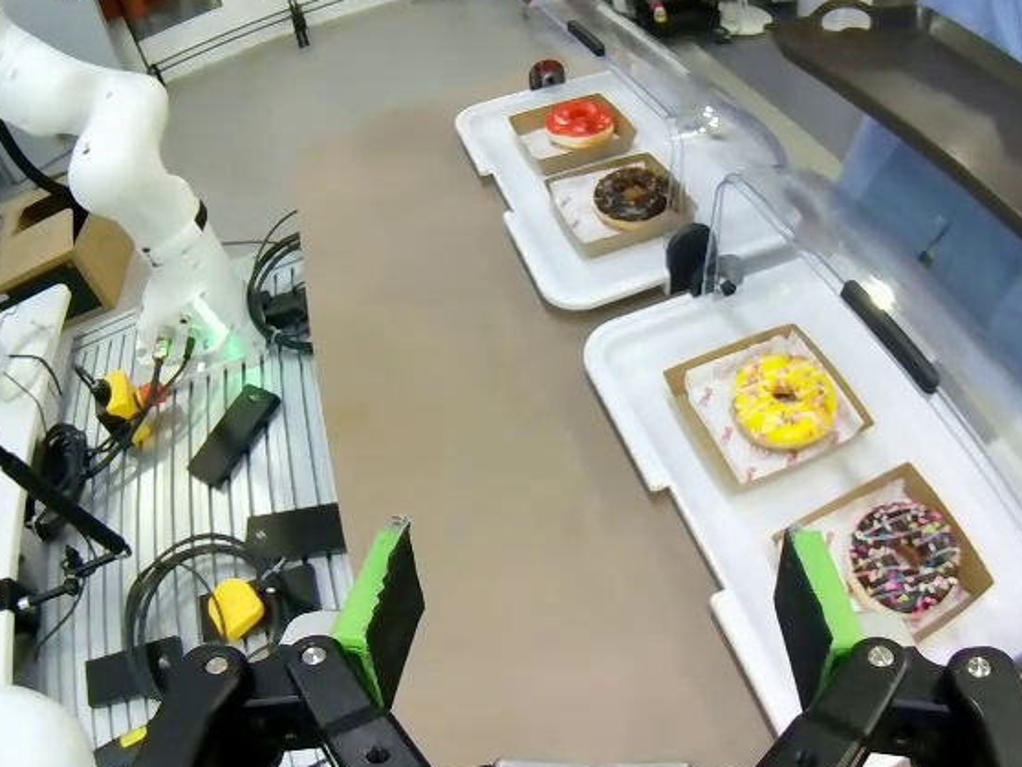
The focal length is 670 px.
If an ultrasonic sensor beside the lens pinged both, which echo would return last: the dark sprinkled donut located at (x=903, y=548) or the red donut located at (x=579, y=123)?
The red donut
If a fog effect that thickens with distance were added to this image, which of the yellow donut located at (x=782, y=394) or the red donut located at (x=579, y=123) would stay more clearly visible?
The yellow donut
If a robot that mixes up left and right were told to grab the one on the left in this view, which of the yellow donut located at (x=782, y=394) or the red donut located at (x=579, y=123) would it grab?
The yellow donut
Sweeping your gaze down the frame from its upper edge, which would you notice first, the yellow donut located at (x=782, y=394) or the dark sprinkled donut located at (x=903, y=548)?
The yellow donut
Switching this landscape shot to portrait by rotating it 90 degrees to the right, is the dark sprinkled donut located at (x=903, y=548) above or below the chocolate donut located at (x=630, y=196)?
Below
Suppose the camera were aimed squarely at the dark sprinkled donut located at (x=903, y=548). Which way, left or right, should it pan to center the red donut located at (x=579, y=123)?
Left
